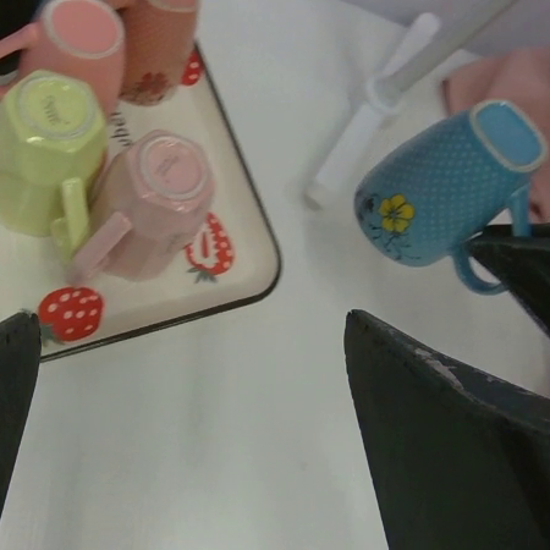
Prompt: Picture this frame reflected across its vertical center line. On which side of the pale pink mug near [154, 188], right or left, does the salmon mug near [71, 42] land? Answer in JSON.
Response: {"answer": "right"}

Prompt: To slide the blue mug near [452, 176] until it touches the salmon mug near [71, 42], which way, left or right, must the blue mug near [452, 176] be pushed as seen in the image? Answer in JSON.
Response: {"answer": "left"}

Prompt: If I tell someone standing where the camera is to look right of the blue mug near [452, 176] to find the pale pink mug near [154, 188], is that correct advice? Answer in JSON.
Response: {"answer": "no"}

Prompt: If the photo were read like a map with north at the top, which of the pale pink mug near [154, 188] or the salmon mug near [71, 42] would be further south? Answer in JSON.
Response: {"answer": "the pale pink mug"}

